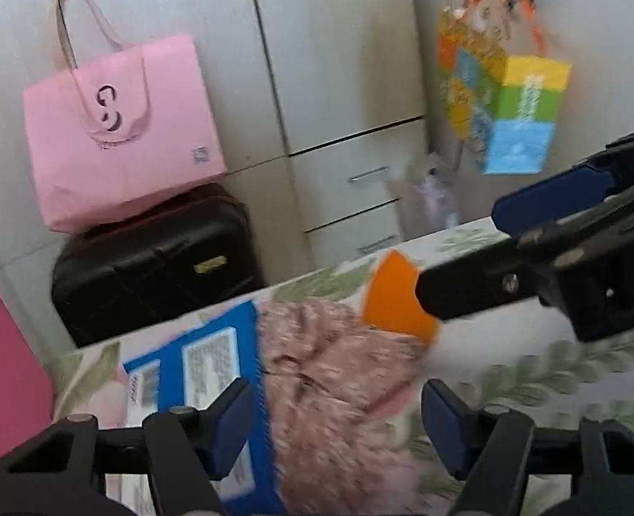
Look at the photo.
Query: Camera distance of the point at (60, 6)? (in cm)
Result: The camera is 64.1 centimeters from the point at (60, 6).
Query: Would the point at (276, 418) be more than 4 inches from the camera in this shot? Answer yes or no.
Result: Yes
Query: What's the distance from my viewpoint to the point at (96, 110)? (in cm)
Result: About 67.3 centimeters from the camera.
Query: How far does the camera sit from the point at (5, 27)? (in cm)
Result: That's 61.1 centimeters.
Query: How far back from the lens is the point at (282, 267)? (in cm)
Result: It's roughly 106.7 centimeters from the lens.
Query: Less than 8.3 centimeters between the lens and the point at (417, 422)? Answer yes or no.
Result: No
